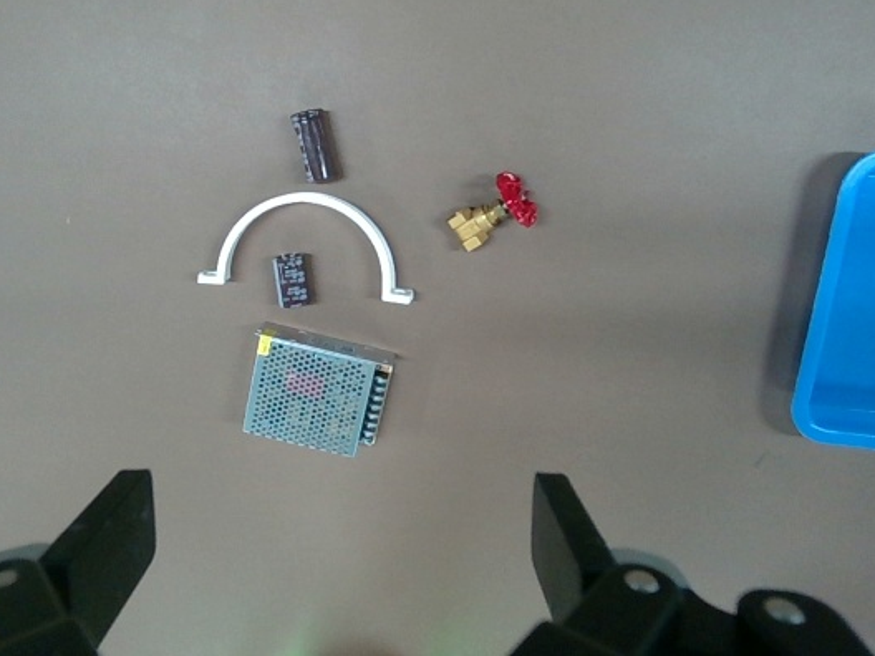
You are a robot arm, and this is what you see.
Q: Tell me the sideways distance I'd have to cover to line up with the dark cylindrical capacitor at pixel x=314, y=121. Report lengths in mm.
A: left by 51 millimetres
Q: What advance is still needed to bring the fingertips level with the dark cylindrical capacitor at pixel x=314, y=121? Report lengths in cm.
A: around 41.0 centimetres
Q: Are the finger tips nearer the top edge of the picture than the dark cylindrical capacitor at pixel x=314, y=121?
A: no
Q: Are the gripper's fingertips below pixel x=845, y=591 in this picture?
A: no
